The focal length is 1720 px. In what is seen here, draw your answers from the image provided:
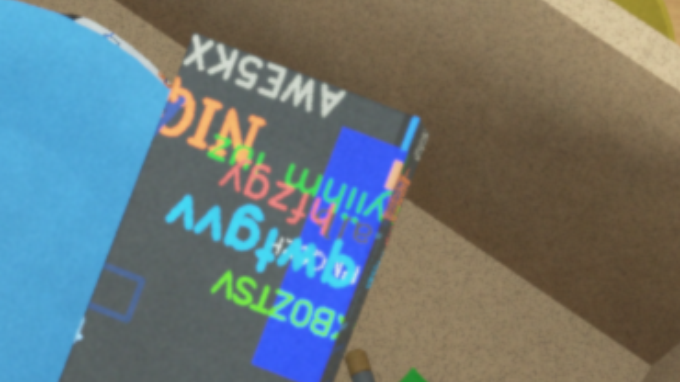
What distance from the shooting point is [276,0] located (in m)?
0.676

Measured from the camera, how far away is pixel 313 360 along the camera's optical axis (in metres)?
0.491

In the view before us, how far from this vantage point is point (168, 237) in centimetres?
49.6

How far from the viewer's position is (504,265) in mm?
756

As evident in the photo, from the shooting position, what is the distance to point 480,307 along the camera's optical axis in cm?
74.8

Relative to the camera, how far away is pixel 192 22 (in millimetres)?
744

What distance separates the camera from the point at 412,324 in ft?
2.435

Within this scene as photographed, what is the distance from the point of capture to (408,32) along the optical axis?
2.070 ft

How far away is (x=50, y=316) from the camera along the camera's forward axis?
60.7 cm

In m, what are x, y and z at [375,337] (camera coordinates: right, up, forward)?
(0.015, -0.063, 0.738)
